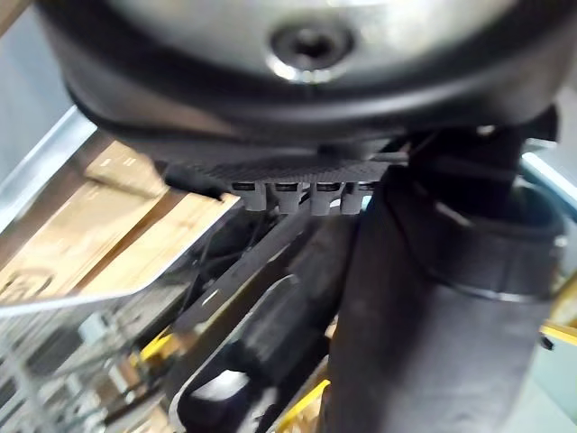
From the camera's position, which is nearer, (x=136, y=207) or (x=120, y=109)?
(x=120, y=109)

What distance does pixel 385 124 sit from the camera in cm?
4.8

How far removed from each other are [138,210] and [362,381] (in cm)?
51.6

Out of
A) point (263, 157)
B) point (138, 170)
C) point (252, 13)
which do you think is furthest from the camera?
point (138, 170)

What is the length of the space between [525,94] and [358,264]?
0.047 meters

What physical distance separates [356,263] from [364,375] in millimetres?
27

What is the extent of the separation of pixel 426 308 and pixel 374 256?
0.016 meters

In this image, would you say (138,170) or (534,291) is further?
(138,170)

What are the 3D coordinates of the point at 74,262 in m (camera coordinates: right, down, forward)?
(-0.398, 0.056, 0.469)

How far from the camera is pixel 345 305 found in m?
0.076

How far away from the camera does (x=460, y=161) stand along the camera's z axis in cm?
5.1

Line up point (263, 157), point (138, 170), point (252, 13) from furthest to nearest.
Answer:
point (138, 170) > point (263, 157) > point (252, 13)

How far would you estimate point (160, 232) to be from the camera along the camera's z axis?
0.550 meters

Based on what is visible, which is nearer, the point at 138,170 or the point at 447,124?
the point at 447,124

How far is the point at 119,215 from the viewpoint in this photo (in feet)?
1.483

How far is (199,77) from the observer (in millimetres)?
45

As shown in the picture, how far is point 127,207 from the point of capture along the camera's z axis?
45.0cm

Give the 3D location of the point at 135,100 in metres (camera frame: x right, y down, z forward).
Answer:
(-0.030, -0.023, 0.048)

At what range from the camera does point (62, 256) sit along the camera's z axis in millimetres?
435

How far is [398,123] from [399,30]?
0.045ft

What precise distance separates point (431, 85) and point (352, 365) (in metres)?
0.065

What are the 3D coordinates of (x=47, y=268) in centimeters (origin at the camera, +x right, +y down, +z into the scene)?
(-41.3, 6.1, 43.3)

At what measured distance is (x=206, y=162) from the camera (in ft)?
0.212
